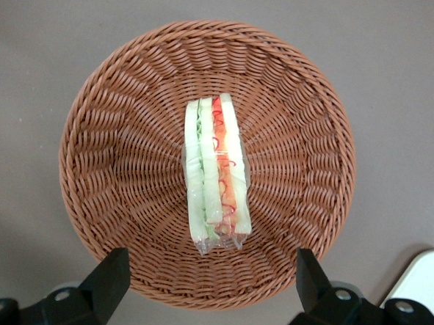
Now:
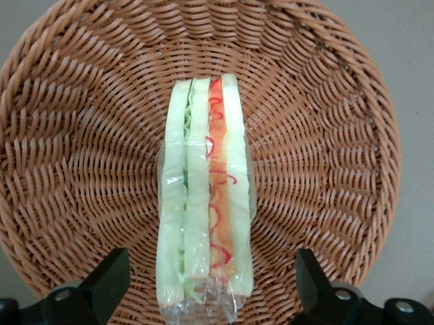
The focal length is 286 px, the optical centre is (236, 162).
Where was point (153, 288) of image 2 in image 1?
[182, 260]
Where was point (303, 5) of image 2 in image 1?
[271, 42]
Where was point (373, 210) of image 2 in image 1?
[339, 181]
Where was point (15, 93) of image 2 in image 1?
[81, 120]
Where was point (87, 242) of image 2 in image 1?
[130, 227]
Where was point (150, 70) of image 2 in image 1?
[168, 95]
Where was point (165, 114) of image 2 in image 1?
[182, 125]
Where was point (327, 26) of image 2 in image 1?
[289, 55]
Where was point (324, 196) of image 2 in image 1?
[306, 177]
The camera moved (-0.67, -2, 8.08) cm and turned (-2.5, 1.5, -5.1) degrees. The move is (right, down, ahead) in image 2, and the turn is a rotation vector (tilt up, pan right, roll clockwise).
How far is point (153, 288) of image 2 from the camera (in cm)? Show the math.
In image 1: (182, 260)
Lens distortion: small
With the camera's turn undone = (182, 260) rotated by (2.5, -1.5, 5.1) degrees = (167, 241)
Shift in y = 241 - 288 = -47 px
Pixels from centre = 241 - 162 = 79 px
Depth = (focal length · move down - pixels from centre · move ahead) / shift = (286 · (-2) - 79 · 8.08) / (-47) = (-572 - 638.32) / (-47) = -1210.32 / (-47) = 25.8 cm
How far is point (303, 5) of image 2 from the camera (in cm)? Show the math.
In image 1: (271, 42)
Lens distortion: small
With the camera's turn undone = (271, 42) rotated by (2.5, -1.5, 5.1) degrees = (275, 31)
Shift in x = 275 - 303 = -28 px
Pixels from centre = 275 - 236 = 39 px
Depth = (focal length · move right - pixels from centre · move ahead) / shift = (286 · (-0.67) - 39 · 8.08) / (-28) = (-191.62 - 315.12) / (-28) = -506.74 / (-28) = 18.1 cm
